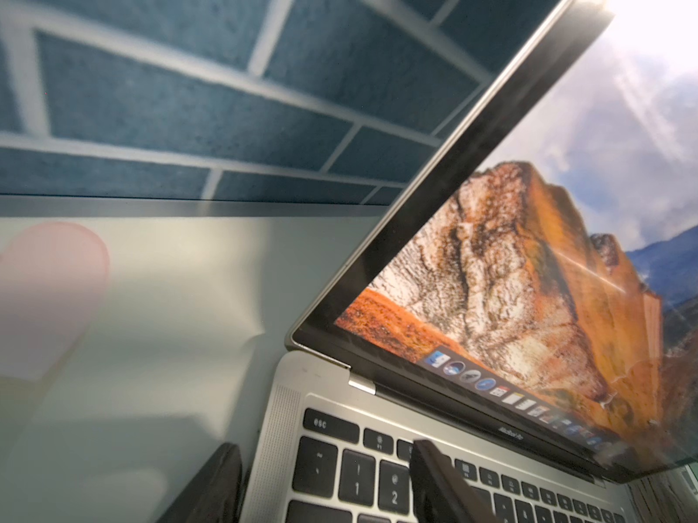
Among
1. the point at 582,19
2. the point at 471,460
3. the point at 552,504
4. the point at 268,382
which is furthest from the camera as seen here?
the point at 552,504

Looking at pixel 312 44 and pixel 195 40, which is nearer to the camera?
pixel 195 40

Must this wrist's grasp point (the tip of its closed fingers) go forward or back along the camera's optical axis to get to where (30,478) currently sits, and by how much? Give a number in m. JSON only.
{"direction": "back", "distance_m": 0.027}

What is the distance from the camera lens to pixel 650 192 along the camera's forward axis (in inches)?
3.66

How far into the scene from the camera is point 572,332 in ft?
0.419

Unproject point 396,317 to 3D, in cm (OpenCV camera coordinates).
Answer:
(1.8, 2.2, 11.7)

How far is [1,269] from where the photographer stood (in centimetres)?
8.2

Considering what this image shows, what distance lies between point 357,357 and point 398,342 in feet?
0.061

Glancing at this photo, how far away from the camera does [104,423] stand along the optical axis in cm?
7.8

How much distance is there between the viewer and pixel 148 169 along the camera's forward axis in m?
0.124

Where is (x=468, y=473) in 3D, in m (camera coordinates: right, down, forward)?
(0.059, 0.100, 0.146)

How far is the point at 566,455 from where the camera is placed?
0.195 meters

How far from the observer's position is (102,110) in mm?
99

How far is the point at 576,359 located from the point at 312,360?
0.119 m

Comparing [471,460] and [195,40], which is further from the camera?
[471,460]

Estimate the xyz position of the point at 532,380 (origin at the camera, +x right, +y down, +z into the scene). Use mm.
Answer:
(88, 55, 147)

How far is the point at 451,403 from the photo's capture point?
0.501ft

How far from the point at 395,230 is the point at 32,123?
124mm

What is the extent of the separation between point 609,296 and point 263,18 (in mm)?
155

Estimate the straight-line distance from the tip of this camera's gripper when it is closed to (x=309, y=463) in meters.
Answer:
0.015

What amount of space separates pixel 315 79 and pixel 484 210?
3.55 inches

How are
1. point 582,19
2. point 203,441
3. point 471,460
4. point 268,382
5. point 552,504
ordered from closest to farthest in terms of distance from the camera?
point 582,19 < point 203,441 < point 268,382 < point 471,460 < point 552,504

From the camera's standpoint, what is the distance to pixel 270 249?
15.3cm

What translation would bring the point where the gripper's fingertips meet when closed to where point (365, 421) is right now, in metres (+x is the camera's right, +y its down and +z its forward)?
(0.015, 0.008, 0.032)

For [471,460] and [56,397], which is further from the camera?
[471,460]

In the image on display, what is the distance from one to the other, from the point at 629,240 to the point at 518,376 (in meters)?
0.072

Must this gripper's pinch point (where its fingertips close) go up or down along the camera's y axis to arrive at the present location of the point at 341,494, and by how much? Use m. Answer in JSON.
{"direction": "down", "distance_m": 0.022}
